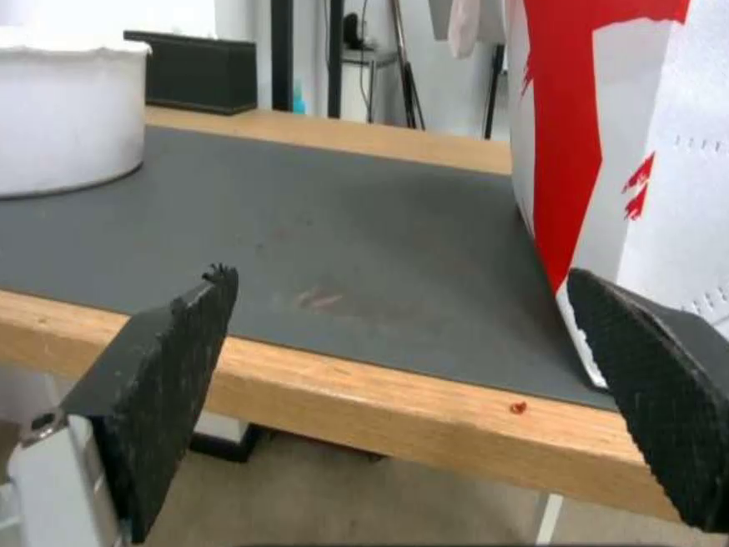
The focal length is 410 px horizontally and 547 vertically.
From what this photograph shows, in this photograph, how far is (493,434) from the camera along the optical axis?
0.673 feet

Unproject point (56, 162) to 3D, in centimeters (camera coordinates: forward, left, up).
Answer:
(35.1, 26.2, 7.1)

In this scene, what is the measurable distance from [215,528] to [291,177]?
867 millimetres

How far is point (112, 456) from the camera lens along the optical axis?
74 mm

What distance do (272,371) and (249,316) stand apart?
4.2 cm

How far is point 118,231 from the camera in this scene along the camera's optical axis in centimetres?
33.0

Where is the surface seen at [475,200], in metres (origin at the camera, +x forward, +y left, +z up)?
(0.458, -0.125, 0.062)

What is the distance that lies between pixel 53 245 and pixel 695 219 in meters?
0.405

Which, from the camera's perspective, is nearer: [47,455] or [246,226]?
[47,455]

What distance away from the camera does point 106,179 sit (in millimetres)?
399

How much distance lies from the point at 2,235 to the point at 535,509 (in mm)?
1209

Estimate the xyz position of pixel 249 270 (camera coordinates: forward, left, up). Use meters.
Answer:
(0.296, 0.082, 0.002)

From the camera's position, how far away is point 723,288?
0.633 feet

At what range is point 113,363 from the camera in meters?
0.083

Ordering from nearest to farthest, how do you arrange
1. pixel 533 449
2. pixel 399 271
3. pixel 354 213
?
pixel 533 449 → pixel 399 271 → pixel 354 213

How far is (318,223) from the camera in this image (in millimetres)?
370

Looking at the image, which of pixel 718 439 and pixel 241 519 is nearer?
pixel 718 439

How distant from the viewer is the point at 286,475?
1176 millimetres

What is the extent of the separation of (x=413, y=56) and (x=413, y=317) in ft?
9.376

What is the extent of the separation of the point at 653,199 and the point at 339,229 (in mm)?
237

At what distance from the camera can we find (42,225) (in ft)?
1.081

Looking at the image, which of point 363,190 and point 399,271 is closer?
point 399,271

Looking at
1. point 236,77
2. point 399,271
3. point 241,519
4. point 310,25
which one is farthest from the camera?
point 310,25
